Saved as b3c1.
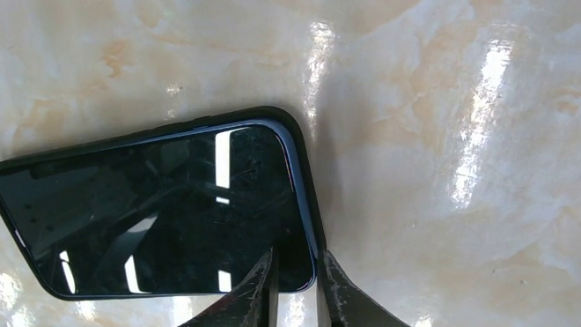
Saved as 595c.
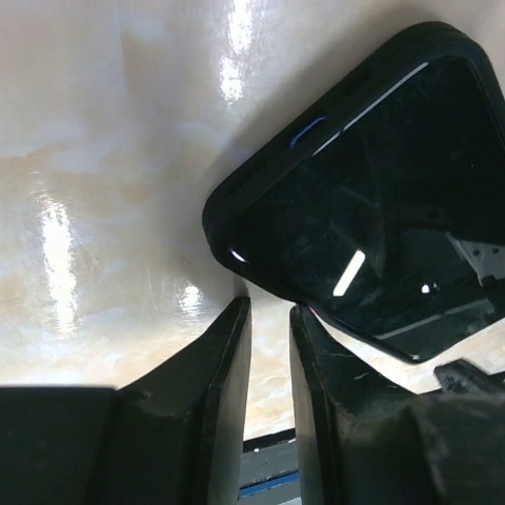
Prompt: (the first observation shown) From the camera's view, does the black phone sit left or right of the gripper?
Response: Left.

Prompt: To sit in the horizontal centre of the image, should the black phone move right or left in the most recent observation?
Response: Left.

